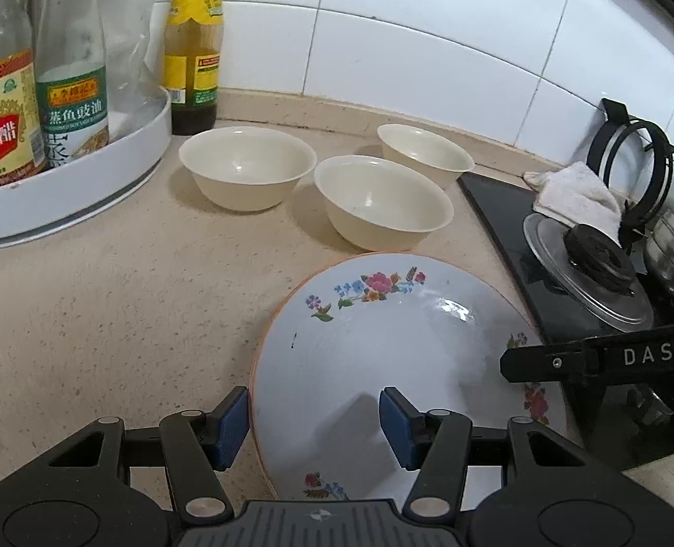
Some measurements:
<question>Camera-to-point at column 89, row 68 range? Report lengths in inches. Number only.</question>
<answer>8.4</answer>
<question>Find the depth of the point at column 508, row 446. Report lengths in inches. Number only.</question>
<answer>3.2</answer>
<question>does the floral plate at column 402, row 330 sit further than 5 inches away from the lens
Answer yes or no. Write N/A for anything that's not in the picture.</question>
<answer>yes</answer>
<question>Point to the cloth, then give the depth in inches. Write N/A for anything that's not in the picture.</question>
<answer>column 575, row 192, 18.9 inches</answer>
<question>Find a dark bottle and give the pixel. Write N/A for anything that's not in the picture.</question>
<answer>column 193, row 65</answer>
